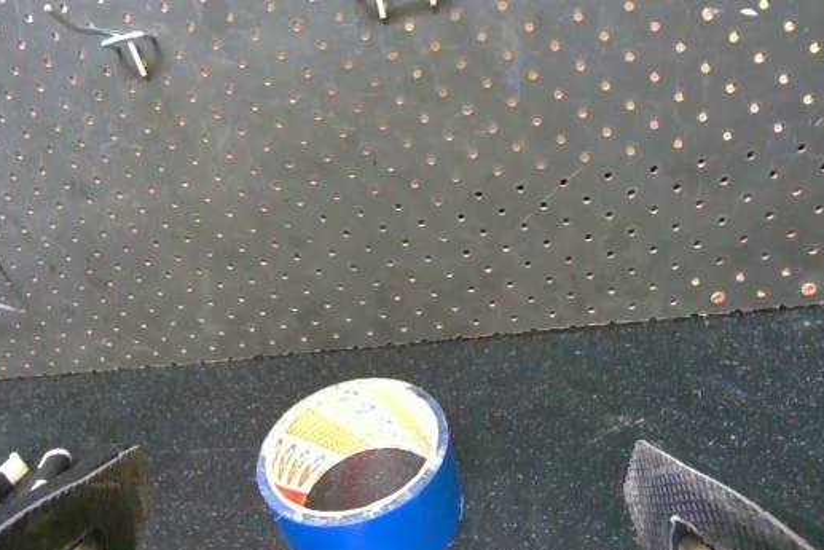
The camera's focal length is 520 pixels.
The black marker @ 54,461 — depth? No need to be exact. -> 357 mm
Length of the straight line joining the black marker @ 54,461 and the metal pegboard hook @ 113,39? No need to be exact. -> 281 mm
